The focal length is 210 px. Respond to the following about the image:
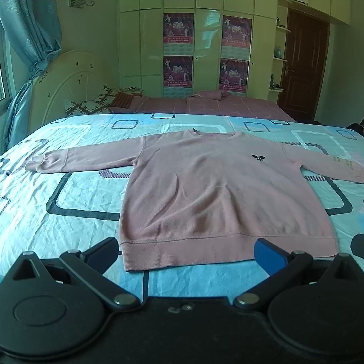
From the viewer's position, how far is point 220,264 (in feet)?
1.106

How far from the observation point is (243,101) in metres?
2.034

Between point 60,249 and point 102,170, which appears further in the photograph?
point 102,170

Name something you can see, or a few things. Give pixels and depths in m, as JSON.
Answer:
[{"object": "pink cover", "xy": [206, 105], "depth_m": 1.870}, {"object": "headboard", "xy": [69, 87], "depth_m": 1.357}, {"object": "bed sheet", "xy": [52, 201], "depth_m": 0.446}, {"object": "pink long-sleeved sweatshirt", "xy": [215, 193], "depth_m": 0.484}]

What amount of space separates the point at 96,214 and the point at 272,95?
3255mm

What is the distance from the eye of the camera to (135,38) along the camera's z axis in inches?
88.08

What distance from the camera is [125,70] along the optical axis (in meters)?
2.513

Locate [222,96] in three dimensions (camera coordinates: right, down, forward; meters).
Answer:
(0.447, -0.950, 2.145)

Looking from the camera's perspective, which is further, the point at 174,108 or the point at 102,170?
the point at 174,108

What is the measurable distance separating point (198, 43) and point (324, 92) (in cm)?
242.2

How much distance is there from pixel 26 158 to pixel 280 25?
341.2cm

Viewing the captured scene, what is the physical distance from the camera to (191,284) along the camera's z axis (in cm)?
31.1

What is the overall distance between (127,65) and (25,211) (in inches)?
105.47

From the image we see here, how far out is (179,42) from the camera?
2.287 m

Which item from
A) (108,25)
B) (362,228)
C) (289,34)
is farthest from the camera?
(289,34)

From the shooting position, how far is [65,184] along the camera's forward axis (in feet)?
1.652

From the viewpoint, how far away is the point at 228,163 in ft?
1.988

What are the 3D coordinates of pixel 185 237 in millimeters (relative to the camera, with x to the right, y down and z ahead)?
(6, 102, 378)
